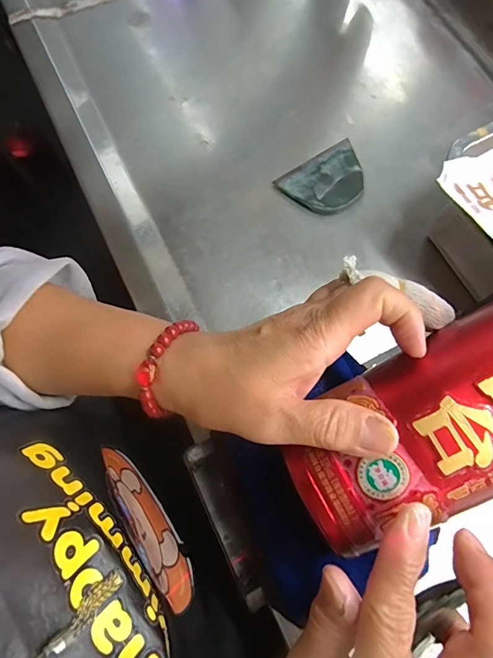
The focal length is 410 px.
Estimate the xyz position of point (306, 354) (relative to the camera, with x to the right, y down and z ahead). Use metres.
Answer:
(0.028, 0.012, 0.193)

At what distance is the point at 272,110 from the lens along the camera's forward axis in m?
0.650

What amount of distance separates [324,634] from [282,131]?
26.64 inches

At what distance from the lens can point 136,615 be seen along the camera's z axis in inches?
7.49

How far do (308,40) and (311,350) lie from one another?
568 mm

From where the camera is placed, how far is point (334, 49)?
1.921 ft

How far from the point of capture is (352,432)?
18.1 centimetres

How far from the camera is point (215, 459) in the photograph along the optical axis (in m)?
0.284

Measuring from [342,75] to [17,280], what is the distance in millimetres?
584

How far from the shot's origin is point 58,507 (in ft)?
0.645

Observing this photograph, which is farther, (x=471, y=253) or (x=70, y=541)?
(x=471, y=253)

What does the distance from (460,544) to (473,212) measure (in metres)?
0.212

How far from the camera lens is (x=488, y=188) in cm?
31.0

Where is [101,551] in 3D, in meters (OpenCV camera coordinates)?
(-0.070, 0.108, 0.197)

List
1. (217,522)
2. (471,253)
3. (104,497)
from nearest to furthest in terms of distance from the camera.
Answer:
(104,497) < (217,522) < (471,253)

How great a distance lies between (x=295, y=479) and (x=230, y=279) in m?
0.181

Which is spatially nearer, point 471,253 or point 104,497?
point 104,497

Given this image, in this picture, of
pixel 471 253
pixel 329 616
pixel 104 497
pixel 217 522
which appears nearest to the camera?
pixel 329 616

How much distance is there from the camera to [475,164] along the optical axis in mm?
315

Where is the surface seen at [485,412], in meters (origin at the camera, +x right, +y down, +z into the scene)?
(0.106, 0.037, 0.180)

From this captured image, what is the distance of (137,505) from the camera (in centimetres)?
30.1

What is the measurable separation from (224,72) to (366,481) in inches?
24.21

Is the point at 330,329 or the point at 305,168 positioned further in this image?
the point at 305,168
